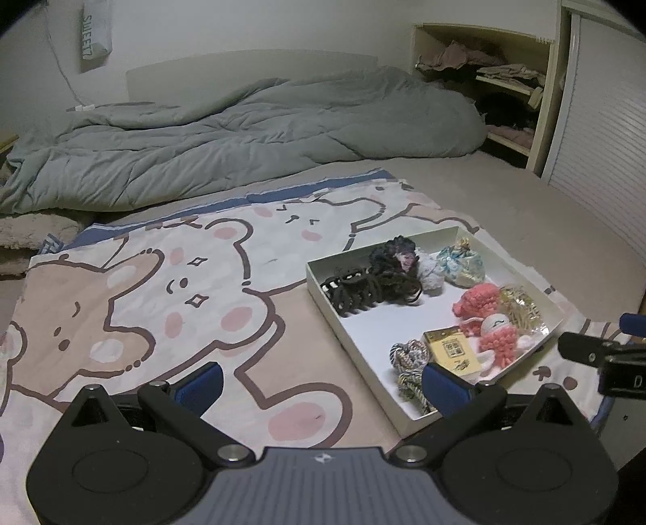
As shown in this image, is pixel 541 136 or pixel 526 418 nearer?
pixel 526 418

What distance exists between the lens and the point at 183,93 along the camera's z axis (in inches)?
36.33

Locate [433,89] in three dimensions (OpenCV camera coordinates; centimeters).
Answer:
(49.9, -92.2, 105.7)

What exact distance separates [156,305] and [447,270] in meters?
0.465

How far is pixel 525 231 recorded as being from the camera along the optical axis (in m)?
0.644

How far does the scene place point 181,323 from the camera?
0.393m

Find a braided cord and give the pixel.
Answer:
[410,364]

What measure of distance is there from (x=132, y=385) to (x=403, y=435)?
32.7cm

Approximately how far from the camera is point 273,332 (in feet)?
1.277

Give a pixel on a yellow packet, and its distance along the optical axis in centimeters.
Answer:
[454, 351], 33.2 centimeters

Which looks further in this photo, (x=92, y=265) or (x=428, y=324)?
(x=92, y=265)

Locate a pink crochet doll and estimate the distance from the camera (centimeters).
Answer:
(495, 339), 32.9 centimeters

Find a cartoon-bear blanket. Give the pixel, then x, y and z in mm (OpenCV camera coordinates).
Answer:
[141,283], at (-310, -20, 453)

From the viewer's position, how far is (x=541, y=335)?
0.350 metres

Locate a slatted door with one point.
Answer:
(606, 141)

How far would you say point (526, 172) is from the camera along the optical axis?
92.6 centimetres

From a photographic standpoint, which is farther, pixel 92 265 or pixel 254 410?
pixel 92 265

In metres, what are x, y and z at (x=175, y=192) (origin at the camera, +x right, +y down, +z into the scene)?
(-0.385, -0.269, 0.690)

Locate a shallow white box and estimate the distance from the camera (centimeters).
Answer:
(320, 297), 39.4 centimeters

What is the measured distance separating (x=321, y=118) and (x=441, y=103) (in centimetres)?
57.8

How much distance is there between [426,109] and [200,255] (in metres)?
1.063

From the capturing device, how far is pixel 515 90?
821 mm

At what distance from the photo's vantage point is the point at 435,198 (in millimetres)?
736
